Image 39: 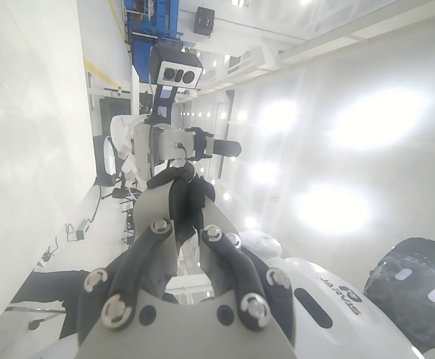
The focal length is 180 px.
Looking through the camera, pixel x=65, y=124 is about 38.7 cm away.
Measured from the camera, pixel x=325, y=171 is 422.9 cm away.
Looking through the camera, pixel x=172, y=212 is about 11.4 cm away.
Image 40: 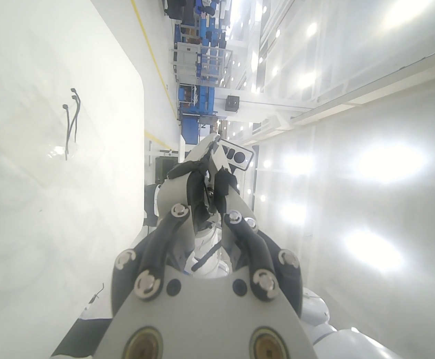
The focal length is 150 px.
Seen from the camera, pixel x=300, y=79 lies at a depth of 475.6 cm.
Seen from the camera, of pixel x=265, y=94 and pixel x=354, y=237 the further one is pixel x=265, y=94.
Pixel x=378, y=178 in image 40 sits 330.4 cm from the camera.
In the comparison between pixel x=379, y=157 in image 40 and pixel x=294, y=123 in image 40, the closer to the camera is pixel x=379, y=157 in image 40.
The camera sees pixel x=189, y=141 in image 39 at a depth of 20.4 cm.
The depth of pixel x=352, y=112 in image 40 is 388.0 cm.
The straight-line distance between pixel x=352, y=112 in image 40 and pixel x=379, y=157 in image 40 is 128.1 cm.
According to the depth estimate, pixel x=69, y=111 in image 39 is 40.7 cm from the camera.
